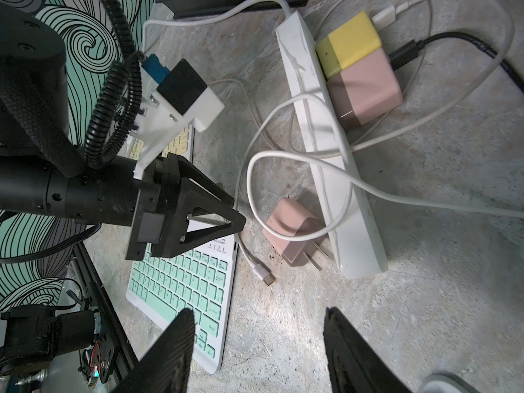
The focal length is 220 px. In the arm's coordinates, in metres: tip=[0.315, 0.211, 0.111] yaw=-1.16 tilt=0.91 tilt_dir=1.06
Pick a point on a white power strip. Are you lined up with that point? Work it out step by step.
White power strip: at (357, 243)
Where the gripper would land if lowered straight down: (338, 286)
Offset right in the image ≈ 0.027 m
Offset up in the image ≈ 0.031 m
Image right, in the arm's axes = (cos(yaw), sin(yaw)) = (cos(-1.16), sin(-1.16)) = (0.399, -0.917)
Image up, in the arm's axes = (-sin(yaw), cos(yaw)) = (0.917, 0.399)
Move = offset right × image right + offset up × image up = 0.027 × (0.399, -0.917) + 0.031 × (0.917, 0.399) = (0.039, -0.012) m
Goal = tip + move = (0.315, 0.211) + (0.039, -0.012) = (0.354, 0.199) m
Length of the move = √(0.039² + (-0.012)²) = 0.041 m
Lined up (within 0.02 m)? 0.041 ≥ 0.02, so no
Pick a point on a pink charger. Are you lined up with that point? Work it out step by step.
Pink charger: at (365, 92)
Where the gripper would land if lowered straight down: (338, 286)
Offset right in the image ≈ 0.038 m
Offset up in the image ≈ 0.136 m
Image right, in the arm's axes = (cos(yaw), sin(yaw)) = (cos(-1.16), sin(-1.16)) = (0.399, -0.917)
Image up, in the arm's axes = (-sin(yaw), cos(yaw)) = (0.917, 0.399)
Move = offset right × image right + offset up × image up = 0.038 × (0.399, -0.917) + 0.136 × (0.917, 0.399) = (0.140, 0.019) m
Goal = tip + move = (0.315, 0.211) + (0.140, 0.019) = (0.455, 0.230) m
Length of the move = √(0.140² + 0.019²) = 0.141 m
Lined up (within 0.02 m)? 0.141 ≥ 0.02, so no
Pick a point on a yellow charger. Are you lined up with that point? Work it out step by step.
Yellow charger: at (352, 41)
Where the gripper would land if lowered straight down: (338, 286)
Offset right in the image ≈ 0.032 m
Offset up in the image ≈ 0.182 m
Image right, in the arm's axes = (cos(yaw), sin(yaw)) = (cos(-1.16), sin(-1.16)) = (0.399, -0.917)
Image up, in the arm's axes = (-sin(yaw), cos(yaw)) = (0.917, 0.399)
Move = offset right × image right + offset up × image up = 0.032 × (0.399, -0.917) + 0.182 × (0.917, 0.399) = (0.180, 0.043) m
Goal = tip + move = (0.315, 0.211) + (0.180, 0.043) = (0.495, 0.254) m
Length of the move = √(0.180² + 0.043²) = 0.185 m
Lined up (within 0.02 m)? 0.185 ≥ 0.02, so no
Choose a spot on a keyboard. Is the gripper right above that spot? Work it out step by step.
Keyboard: at (188, 280)
Where the gripper would land if lowered straight down: (338, 286)
Offset right in the image ≈ -0.198 m
Offset up in the image ≈ -0.013 m, after correcting for the viewing angle (in raw pixels, the point is above the landing spot)
Image right, in the arm's axes = (cos(yaw), sin(yaw)) = (cos(-1.16), sin(-1.16)) = (0.399, -0.917)
Image up, in the arm's axes = (-sin(yaw), cos(yaw)) = (0.917, 0.399)
Move = offset right × image right + offset up × image up = -0.198 × (0.399, -0.917) + (-0.013) × (0.917, 0.399) = (-0.091, 0.176) m
Goal = tip + move = (0.315, 0.211) + (-0.091, 0.176) = (0.224, 0.387) m
Length of the move = √((-0.091)² + 0.176²) = 0.198 m
Lined up (within 0.02 m)? 0.198 ≥ 0.02, so no
